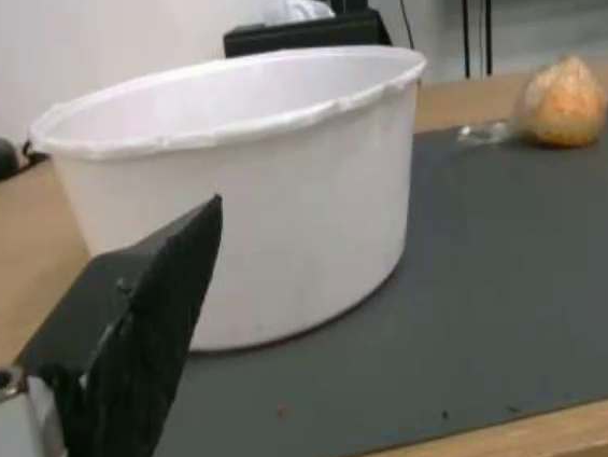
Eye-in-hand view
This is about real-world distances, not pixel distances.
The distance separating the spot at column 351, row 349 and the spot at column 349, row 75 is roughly nineteen centimetres.
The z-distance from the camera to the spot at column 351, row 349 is twenty-six centimetres.
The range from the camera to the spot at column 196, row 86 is forty-two centimetres.
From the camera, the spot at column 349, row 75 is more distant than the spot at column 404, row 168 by eleven centimetres.
